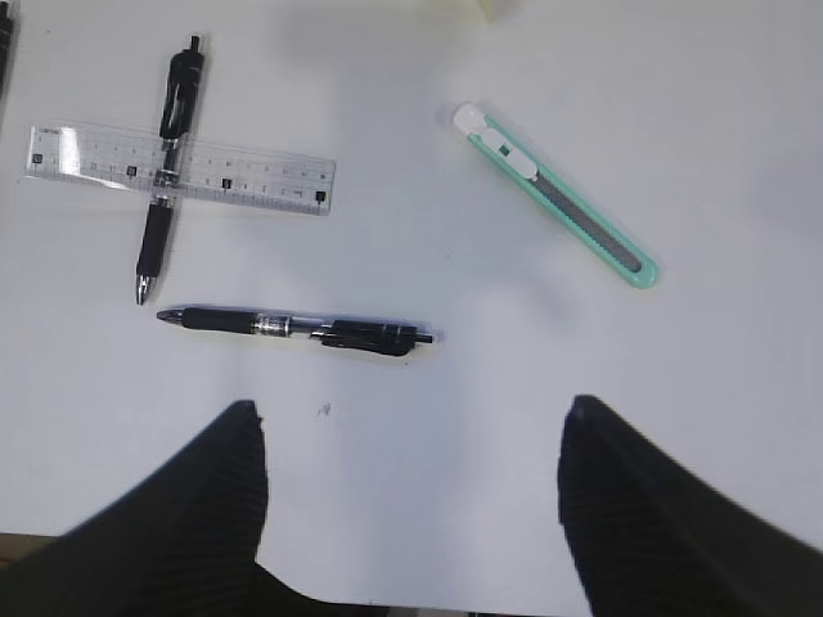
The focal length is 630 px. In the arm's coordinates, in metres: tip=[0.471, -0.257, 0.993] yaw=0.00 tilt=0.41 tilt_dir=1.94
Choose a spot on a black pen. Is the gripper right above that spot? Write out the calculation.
Black pen: pixel (295, 329)
Going straight down, the gripper lands at: (462, 315)
Offset right in the picture ≈ -0.086 m
Offset up in the picture ≈ -0.007 m
Picture right, in the arm's axes = (cos(yaw), sin(yaw)) = (cos(0.00), sin(0.00)) = (1.000, 0.000)
Picture up, in the arm's axes = (-sin(yaw), cos(yaw)) = (0.000, 1.000)
Move = offset right × picture right + offset up × picture up = -0.086 × (1.000, 0.000) + (-0.007) × (0.000, 1.000) = (-0.086, -0.007) m
New position = tip + move = (0.471, -0.257) + (-0.086, -0.007) = (0.385, -0.264) m
Distance to move = √((-0.086)² + (-0.007)²) = 0.086 m
Lined up (within 0.02 m)? 0.086 ≥ 0.02, so no
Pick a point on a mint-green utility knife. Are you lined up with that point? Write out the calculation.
Mint-green utility knife: pixel (556, 193)
Going straight down, the gripper lands at: (462, 315)
Offset right in the picture ≈ 0.046 m
Offset up in the picture ≈ 0.061 m
Picture right, in the arm's axes = (cos(yaw), sin(yaw)) = (cos(0.00), sin(0.00)) = (1.000, 0.000)
Picture up, in the arm's axes = (-sin(yaw), cos(yaw)) = (0.000, 1.000)
Move = offset right × picture right + offset up × picture up = 0.046 × (1.000, 0.000) + 0.061 × (0.000, 1.000) = (0.046, 0.061) m
New position = tip + move = (0.471, -0.257) + (0.046, 0.061) = (0.517, -0.196) m
Distance to move = √(0.046² + 0.061²) = 0.076 m
Lined up (within 0.02 m)? 0.076 ≥ 0.02, so no
